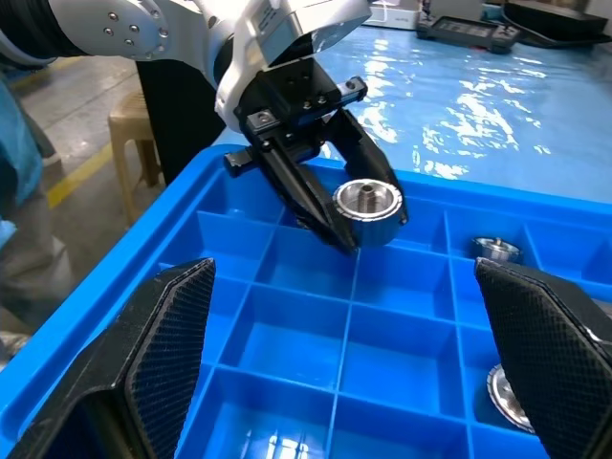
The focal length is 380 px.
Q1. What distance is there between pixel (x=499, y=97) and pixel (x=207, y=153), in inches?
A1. 17.6 inches

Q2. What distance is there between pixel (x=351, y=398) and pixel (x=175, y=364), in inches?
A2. 4.0 inches

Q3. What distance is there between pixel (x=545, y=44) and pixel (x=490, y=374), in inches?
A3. 32.4 inches

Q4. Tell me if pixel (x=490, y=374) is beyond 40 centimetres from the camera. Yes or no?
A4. No

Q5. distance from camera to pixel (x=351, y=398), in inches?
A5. 6.0 inches

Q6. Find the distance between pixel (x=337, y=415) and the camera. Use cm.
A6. 16.4 centimetres

